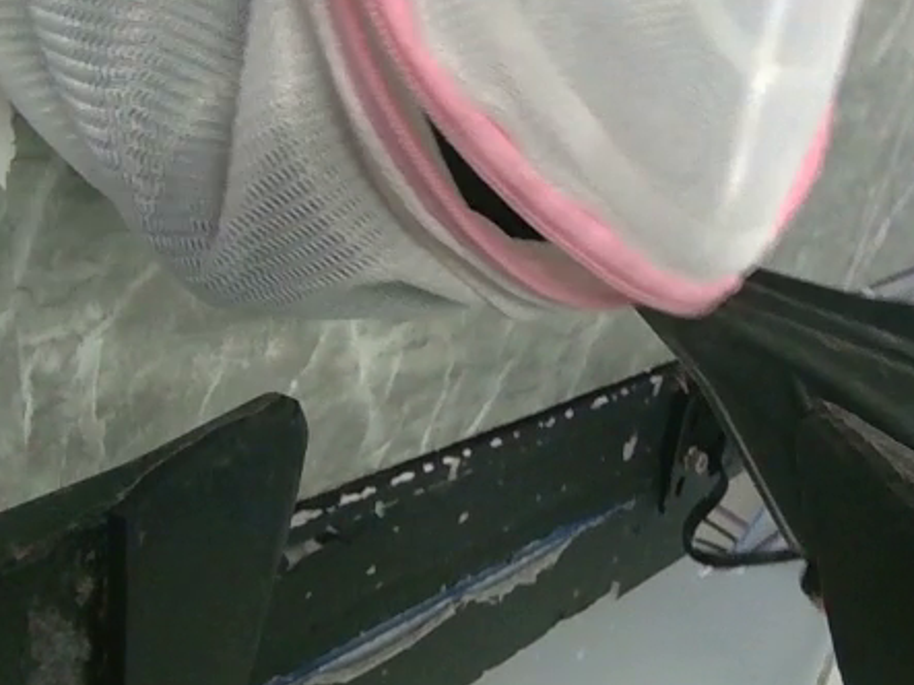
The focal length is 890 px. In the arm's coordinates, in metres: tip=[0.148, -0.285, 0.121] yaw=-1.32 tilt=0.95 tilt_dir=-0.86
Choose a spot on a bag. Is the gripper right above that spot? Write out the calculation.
Bag: at (419, 50)
Where the gripper would land: (194, 235)
Offset right in the image ~ -0.014 m (measured parallel to the ground, though from here the point appears right of the landing spot)
Offset up in the image ~ 0.061 m
Image right, in the arm's axes = (cos(yaw), sin(yaw)) = (cos(-1.32), sin(-1.32)) = (0.248, -0.969)
Image up, in the arm's axes = (-sin(yaw), cos(yaw)) = (0.969, 0.248)
Move = offset right * image right + offset up * image up = -0.014 * (0.248, -0.969) + 0.061 * (0.969, 0.248) = (0.056, 0.029) m
Target = tip + move = (0.148, -0.285) + (0.056, 0.029) = (0.204, -0.256) m
Distance to move = sqrt(0.056**2 + 0.029**2) = 0.063 m
Lined up (within 0.02 m)? 0.063 >= 0.02, so no
